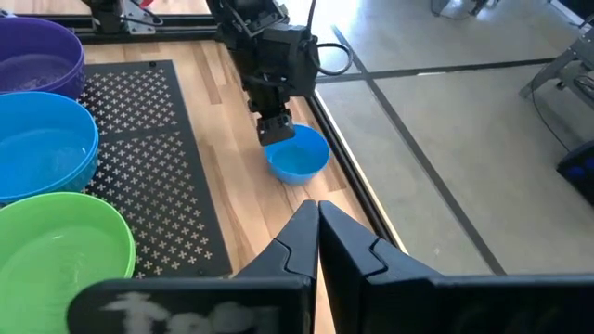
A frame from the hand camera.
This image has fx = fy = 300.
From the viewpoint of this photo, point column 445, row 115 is 2.20 m away.
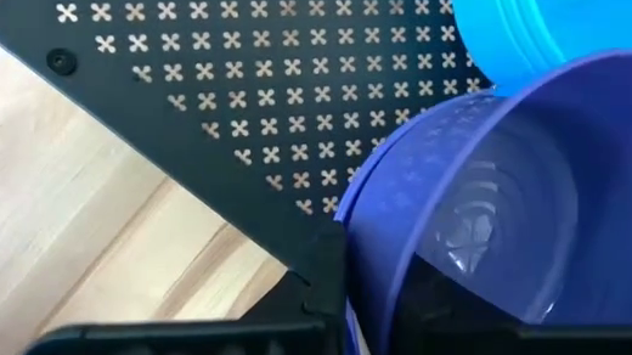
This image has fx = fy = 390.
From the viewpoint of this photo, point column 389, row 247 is 0.08 m away.
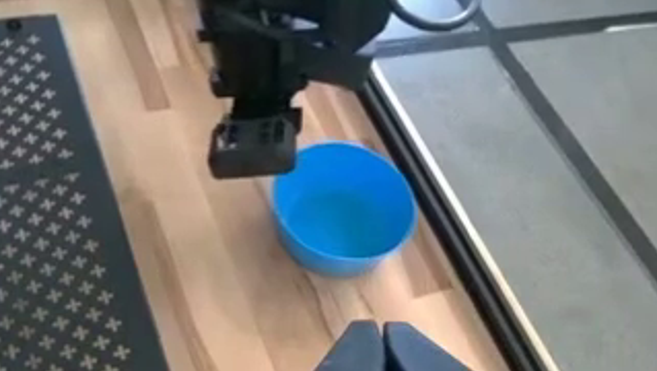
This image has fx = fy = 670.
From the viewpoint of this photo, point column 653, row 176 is 2.01 m away.
